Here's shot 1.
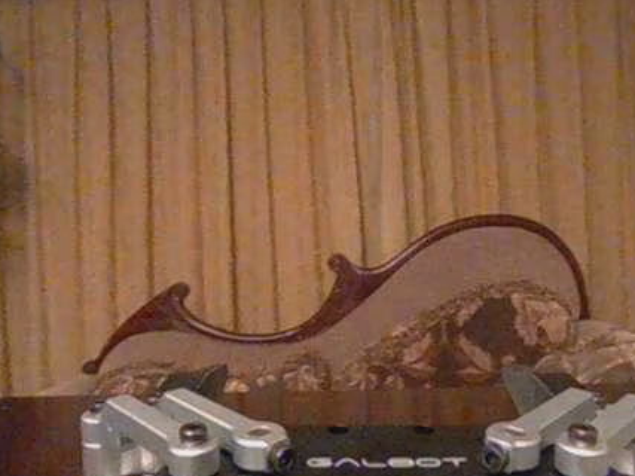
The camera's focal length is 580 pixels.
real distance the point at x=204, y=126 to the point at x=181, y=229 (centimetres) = 46
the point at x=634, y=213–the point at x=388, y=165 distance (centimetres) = 105
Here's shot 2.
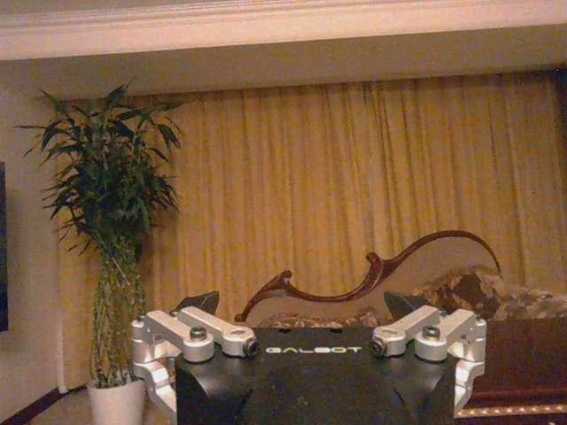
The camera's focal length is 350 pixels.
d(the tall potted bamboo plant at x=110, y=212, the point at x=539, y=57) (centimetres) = 317
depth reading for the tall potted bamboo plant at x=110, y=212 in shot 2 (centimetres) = 203
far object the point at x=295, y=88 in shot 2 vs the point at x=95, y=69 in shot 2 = point at x=295, y=88 in shot 2
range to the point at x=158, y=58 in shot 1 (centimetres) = 260
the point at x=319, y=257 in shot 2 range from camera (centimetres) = 278
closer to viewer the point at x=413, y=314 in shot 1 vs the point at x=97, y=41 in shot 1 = point at x=413, y=314 in shot 1
